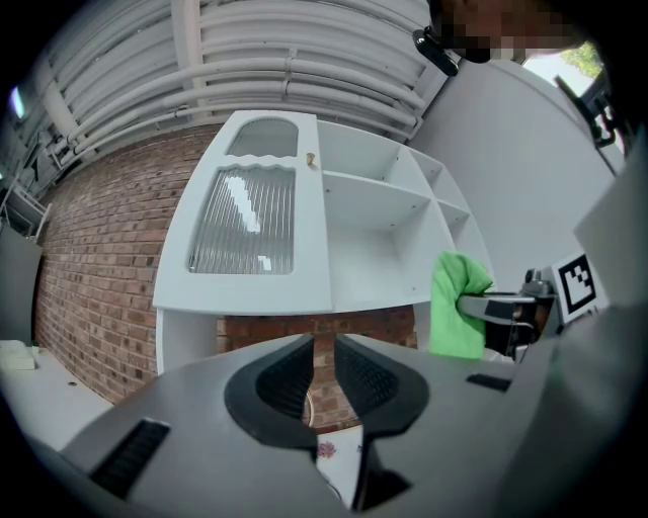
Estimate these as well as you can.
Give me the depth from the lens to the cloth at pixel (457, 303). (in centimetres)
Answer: 15.9 centimetres
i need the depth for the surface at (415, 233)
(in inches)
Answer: 20.5 inches
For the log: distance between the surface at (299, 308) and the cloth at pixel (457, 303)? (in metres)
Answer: 0.222 metres
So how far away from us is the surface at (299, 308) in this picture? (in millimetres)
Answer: 222 millimetres
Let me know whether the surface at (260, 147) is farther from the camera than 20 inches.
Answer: No
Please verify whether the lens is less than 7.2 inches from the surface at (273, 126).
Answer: No
